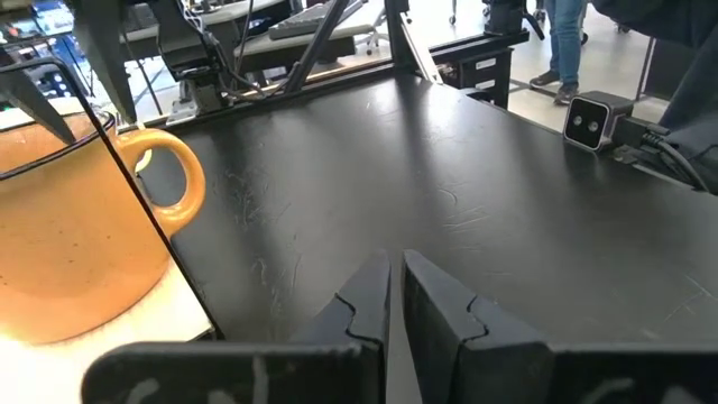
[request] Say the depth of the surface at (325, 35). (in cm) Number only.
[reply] 63.8
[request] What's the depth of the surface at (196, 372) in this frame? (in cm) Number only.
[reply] 3.5
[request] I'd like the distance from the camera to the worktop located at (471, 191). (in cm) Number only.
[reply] 32.5
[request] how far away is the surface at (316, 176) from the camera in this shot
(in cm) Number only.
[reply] 39.6
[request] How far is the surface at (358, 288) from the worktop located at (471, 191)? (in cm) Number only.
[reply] 26.8
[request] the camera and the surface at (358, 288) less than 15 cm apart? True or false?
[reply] true
